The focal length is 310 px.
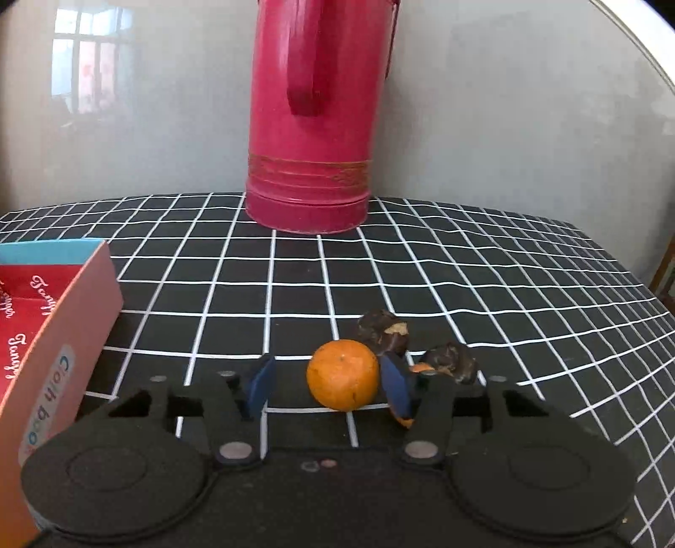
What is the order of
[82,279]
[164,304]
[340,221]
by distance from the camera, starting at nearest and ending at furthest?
[82,279], [164,304], [340,221]

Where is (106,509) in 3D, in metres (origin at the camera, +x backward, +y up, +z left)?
(-0.034, -0.040, 0.040)

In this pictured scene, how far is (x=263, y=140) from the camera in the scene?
280mm

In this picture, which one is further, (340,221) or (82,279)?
(340,221)

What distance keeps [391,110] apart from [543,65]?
0.308 meters

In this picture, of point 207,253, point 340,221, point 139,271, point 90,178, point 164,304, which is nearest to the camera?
point 164,304

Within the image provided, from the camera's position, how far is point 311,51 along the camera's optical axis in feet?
0.630

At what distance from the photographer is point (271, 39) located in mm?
215

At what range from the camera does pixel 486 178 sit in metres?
0.455

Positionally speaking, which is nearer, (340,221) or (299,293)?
(299,293)

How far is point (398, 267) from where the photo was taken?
0.281m

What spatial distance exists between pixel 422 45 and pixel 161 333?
460mm

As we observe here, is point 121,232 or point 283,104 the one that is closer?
point 283,104

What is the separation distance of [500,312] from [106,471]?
10.96 inches

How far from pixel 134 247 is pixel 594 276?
0.571m

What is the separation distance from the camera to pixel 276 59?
0.220m

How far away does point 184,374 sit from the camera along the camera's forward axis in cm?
16.3

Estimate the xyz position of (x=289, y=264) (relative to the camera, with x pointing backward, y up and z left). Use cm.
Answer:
(-26.8, 1.8, 3.6)

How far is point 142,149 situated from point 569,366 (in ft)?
1.806

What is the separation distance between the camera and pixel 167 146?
363mm

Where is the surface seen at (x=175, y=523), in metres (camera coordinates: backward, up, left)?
(-0.037, -0.040, 0.026)

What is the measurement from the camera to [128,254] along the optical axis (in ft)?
0.834
